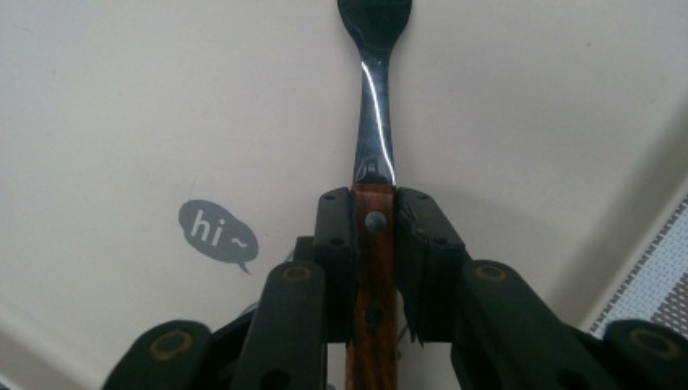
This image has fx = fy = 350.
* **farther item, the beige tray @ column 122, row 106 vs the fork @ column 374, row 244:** beige tray
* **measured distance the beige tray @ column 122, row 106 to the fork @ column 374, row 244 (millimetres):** 108
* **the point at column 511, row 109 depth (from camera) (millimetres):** 113
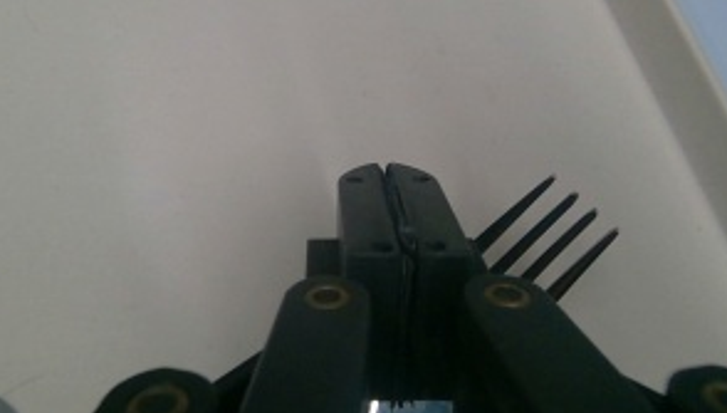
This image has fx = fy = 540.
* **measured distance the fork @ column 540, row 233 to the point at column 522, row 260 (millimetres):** 8
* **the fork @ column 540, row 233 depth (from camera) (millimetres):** 131
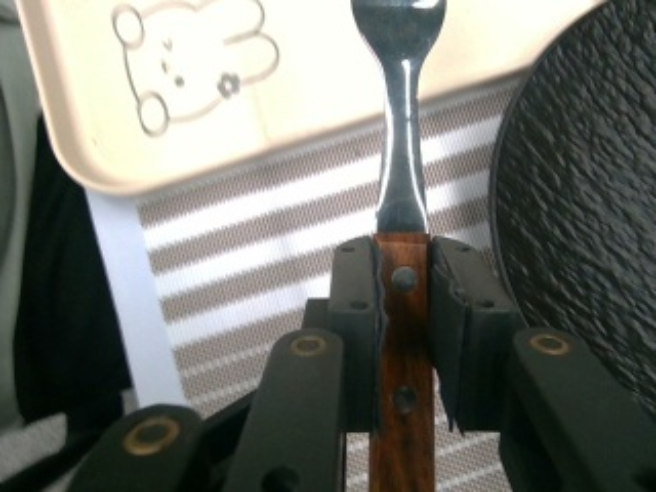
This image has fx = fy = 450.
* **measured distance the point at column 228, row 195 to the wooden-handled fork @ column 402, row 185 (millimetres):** 132
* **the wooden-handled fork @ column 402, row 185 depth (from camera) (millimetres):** 91
